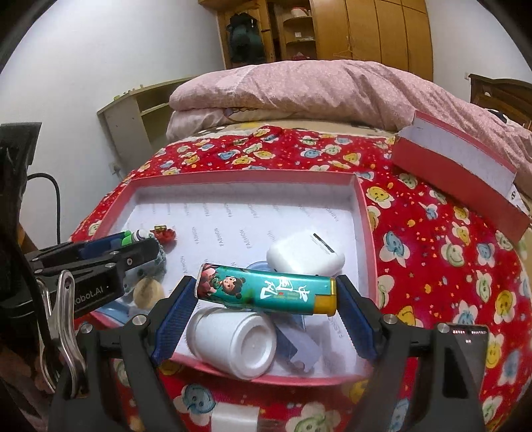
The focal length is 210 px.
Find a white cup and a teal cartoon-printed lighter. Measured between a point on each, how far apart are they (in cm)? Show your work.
White cup: at (232, 342), depth ≈ 8.8 cm
Teal cartoon-printed lighter: at (266, 289), depth ≈ 10.6 cm
Difference across the image ≈ 2.8 cm
Depth difference = 10.6 - 8.8 = 1.8 cm
Straight-line distance = √(difference across the image² + depth difference²) = √(2.8² + 1.8²) = 3.3 cm
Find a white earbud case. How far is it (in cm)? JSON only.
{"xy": [304, 254], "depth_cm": 13.8}
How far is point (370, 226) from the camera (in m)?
0.141
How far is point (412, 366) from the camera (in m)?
0.094
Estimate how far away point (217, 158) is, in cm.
35.8
